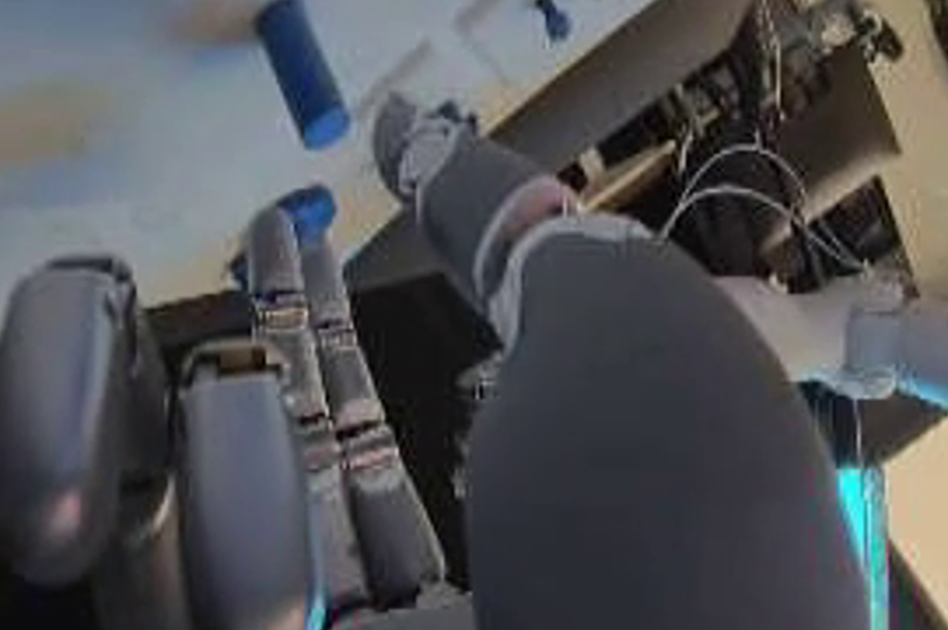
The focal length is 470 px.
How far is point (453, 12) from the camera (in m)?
0.200
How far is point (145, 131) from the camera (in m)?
0.142
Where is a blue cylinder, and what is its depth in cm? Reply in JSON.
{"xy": [295, 50], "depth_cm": 12.6}
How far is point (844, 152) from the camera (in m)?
1.157
